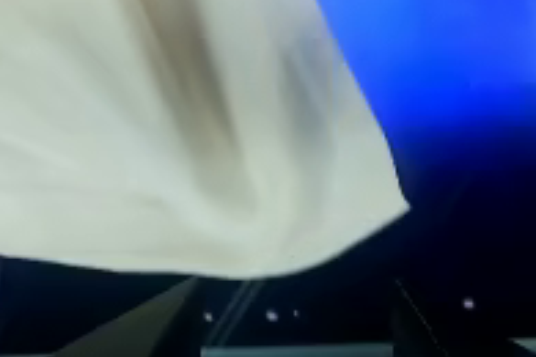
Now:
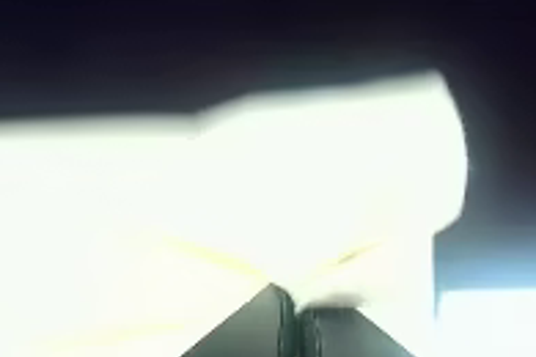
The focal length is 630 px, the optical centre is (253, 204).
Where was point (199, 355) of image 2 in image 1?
on the gripper
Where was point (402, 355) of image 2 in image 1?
on the gripper
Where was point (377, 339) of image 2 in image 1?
on the gripper
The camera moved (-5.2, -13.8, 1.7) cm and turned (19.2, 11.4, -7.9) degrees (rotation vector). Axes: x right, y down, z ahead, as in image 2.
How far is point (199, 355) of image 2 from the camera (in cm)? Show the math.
Same point in image 1: it moves with the camera, so can't triangulate
Depth by eye ≈ 11.7 cm
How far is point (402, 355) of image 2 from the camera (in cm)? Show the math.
Same point in image 1: it moves with the camera, so can't triangulate
Depth by eye ≈ 11.8 cm
